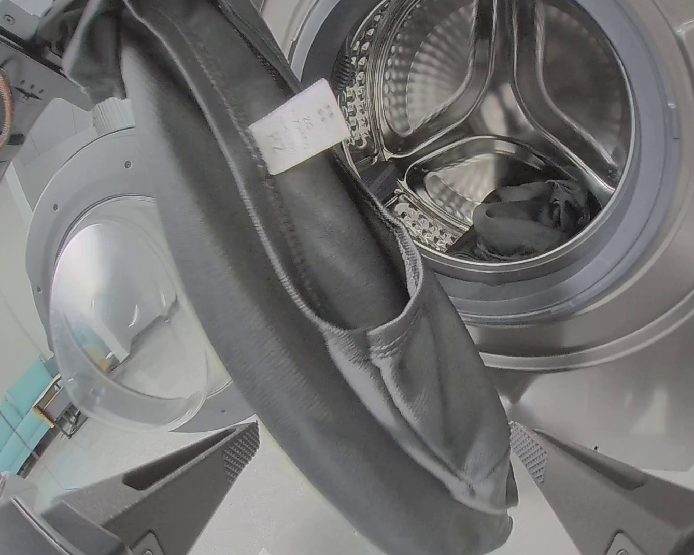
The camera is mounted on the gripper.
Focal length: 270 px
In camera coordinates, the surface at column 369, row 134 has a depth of 500 millimetres.
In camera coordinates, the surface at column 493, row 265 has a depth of 292 millimetres.
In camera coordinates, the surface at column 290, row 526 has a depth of 418 millimetres.
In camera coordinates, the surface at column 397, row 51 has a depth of 392 millimetres.
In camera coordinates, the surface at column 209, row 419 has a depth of 369 millimetres.
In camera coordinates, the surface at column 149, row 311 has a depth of 318 millimetres.
